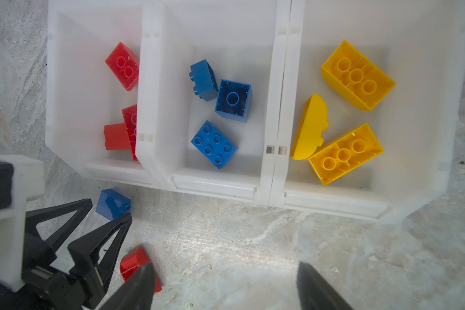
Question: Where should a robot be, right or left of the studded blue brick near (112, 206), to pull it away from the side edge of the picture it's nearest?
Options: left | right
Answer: right

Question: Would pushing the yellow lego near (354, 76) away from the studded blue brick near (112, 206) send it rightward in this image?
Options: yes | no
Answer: yes

